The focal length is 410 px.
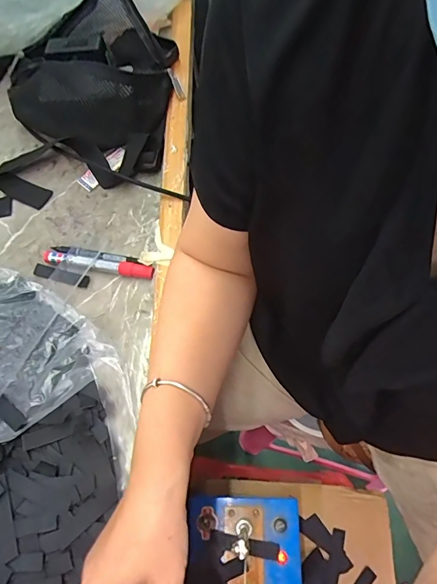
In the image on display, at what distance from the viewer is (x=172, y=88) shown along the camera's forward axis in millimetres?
570

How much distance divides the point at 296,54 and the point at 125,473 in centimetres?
37.3

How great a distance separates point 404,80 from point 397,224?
0.069m

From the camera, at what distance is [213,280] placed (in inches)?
14.39

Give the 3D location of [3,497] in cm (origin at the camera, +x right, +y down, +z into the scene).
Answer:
(-19.9, 18.9, 38.4)

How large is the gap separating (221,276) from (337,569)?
16.26 inches

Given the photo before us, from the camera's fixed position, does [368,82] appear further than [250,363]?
No

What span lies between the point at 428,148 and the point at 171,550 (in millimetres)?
292

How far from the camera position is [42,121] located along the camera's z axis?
548mm

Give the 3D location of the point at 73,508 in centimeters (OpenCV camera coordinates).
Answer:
(-13.4, 20.0, 38.5)

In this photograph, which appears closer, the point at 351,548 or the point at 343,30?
the point at 343,30

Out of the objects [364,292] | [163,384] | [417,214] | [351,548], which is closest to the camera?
[417,214]

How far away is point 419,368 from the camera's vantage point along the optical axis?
26.5 cm

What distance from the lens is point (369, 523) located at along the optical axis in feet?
1.737

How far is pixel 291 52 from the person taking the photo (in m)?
0.203

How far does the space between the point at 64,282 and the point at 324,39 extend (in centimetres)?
38.4

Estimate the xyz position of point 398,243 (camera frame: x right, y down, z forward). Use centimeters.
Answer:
(9.7, -2.6, 22.3)

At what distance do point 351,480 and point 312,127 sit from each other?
939 millimetres

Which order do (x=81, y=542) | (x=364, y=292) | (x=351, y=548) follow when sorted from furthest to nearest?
(x=351, y=548)
(x=81, y=542)
(x=364, y=292)

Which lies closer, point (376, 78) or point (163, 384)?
point (376, 78)

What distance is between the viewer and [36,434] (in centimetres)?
41.1

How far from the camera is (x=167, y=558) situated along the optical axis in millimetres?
283

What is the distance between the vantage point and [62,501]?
1.266ft
